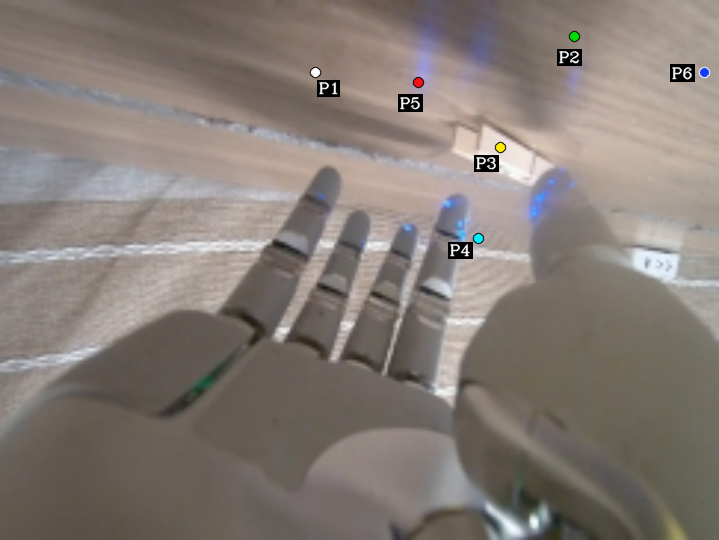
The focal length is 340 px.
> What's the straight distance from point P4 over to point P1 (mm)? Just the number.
472
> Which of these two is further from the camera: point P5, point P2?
point P5
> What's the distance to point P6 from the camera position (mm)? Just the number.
81
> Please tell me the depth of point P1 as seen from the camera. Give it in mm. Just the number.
114
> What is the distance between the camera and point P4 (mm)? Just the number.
536
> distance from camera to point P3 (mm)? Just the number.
137
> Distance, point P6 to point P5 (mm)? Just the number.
75
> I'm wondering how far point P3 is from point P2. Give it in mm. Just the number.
61
